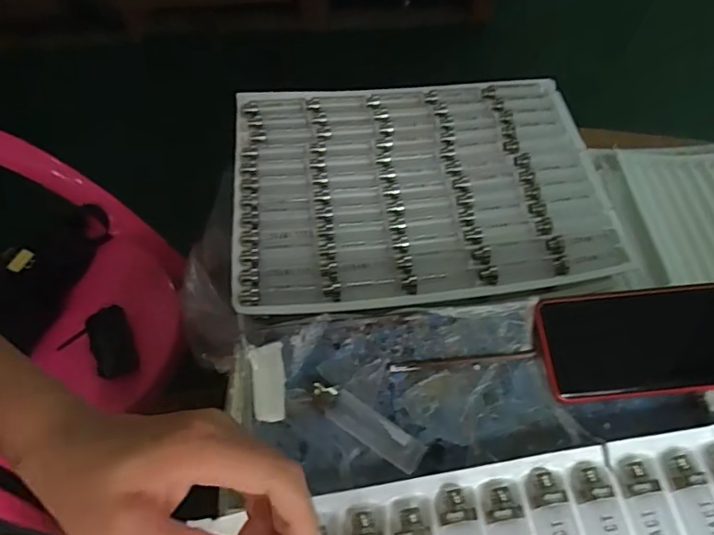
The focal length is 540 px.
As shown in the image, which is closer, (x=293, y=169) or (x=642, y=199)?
(x=293, y=169)

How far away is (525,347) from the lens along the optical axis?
385 millimetres

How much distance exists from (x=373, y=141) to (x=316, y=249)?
189 millimetres

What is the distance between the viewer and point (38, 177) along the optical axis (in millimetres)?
886

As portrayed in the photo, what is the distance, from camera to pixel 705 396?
35.2 centimetres

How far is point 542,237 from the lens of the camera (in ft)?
2.040

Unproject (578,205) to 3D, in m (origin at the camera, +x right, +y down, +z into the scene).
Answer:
(0.273, -0.077, 0.641)

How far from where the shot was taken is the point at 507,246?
0.619 meters

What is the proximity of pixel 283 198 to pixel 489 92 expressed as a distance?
0.342m

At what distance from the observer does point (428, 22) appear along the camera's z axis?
1.683 m

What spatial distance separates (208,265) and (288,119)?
0.803 feet

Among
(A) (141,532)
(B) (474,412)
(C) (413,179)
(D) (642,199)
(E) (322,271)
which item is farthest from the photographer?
(D) (642,199)

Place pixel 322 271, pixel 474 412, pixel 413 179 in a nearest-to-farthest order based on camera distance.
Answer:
pixel 474 412, pixel 322 271, pixel 413 179

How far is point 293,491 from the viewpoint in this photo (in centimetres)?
23.0

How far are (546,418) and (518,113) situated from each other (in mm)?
503

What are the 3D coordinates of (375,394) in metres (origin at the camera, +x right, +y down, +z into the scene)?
(0.014, 0.089, 0.383)

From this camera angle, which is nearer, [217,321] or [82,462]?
[82,462]

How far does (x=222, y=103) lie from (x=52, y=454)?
5.988 feet

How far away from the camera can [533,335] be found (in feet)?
1.267

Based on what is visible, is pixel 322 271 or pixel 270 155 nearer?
pixel 322 271

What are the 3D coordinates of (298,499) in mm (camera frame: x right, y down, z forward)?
(-23, 95, 230)

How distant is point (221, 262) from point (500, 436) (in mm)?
556

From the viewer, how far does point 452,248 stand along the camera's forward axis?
624 millimetres
